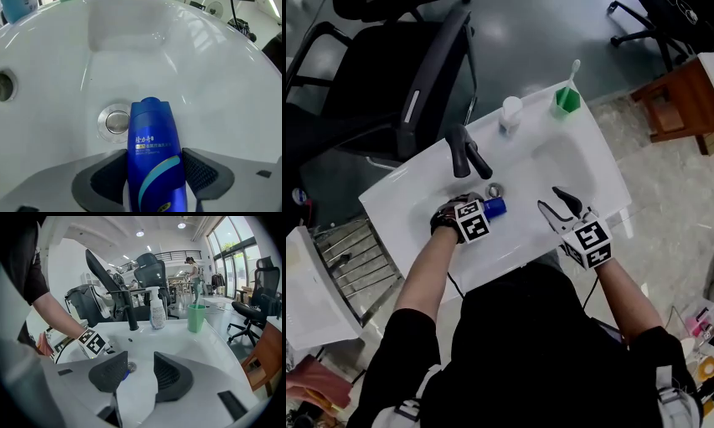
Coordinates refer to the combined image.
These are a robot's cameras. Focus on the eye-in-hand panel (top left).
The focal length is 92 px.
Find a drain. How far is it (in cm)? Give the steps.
Pixel: (115, 121)
Edge pixels: (111, 142), (115, 103)
Apparent size = √((115 − 111)² + (142 − 103)²) = 39 px
Physical size ≈ 5.4 cm
Distance from the camera = focal length × physical size ÷ apparent size = 92 × 5.4 ÷ 39 = 12.7 cm
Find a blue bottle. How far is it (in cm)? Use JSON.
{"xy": [150, 131], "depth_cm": 9.5}
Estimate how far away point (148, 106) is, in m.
0.11
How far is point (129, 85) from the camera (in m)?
0.15
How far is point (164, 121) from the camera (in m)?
0.10
